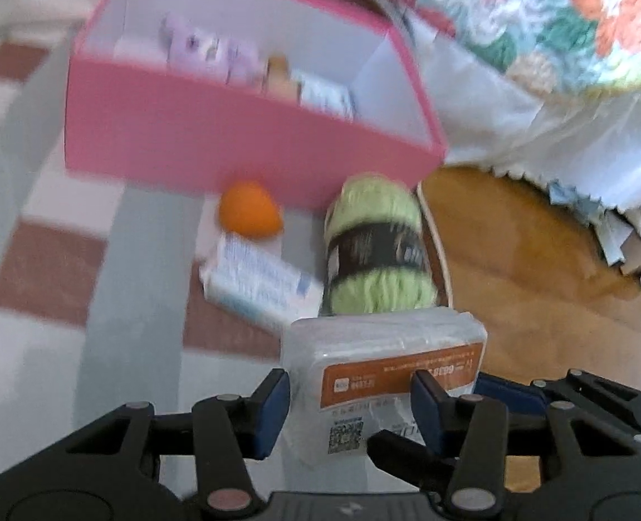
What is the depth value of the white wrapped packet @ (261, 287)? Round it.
27 cm

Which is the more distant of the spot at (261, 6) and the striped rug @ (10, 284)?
the spot at (261, 6)

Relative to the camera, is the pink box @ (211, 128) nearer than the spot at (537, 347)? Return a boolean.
true

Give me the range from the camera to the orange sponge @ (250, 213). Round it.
29 cm

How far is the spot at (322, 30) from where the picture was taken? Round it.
39 cm

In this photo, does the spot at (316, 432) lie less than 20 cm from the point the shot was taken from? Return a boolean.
true

